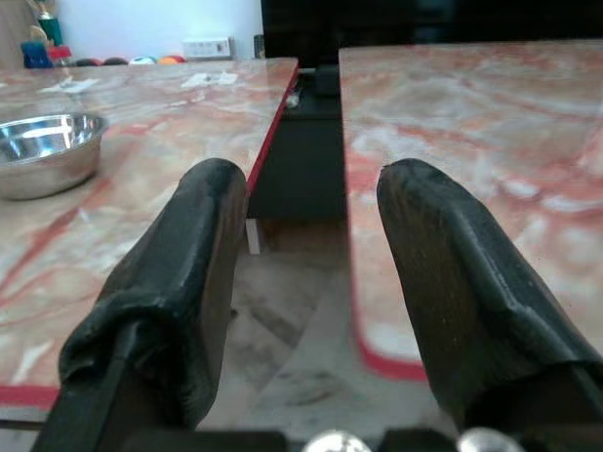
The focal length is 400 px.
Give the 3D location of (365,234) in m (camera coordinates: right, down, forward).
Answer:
(0.045, 0.006, 0.279)

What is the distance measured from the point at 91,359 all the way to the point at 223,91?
0.694 m

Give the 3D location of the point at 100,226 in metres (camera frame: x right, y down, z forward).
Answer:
(-0.159, 0.000, 0.312)

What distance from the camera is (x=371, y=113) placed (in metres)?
0.521

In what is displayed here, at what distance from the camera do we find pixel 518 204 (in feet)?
0.993

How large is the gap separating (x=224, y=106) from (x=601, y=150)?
0.475 metres

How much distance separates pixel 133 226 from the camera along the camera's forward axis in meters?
0.309

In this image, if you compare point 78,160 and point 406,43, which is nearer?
point 78,160

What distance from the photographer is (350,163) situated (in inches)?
15.14

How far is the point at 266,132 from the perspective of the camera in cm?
48.6

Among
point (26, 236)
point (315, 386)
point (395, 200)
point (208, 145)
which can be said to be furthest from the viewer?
point (315, 386)

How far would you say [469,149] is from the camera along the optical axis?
0.395m

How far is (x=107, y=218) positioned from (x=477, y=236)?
12.54 inches

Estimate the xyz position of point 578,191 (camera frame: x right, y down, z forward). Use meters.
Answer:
(0.225, -0.028, 0.316)

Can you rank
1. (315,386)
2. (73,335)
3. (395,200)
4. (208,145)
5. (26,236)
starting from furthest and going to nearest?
(315,386) → (208,145) → (26,236) → (395,200) → (73,335)

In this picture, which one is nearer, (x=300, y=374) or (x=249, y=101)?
(x=249, y=101)

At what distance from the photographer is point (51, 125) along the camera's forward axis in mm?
391

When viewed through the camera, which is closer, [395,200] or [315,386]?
[395,200]

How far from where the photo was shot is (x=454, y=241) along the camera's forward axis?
0.065 metres

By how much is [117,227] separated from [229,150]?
167 mm

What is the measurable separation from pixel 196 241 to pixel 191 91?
2.378ft

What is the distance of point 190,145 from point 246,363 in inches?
25.41

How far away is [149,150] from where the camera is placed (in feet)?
1.468
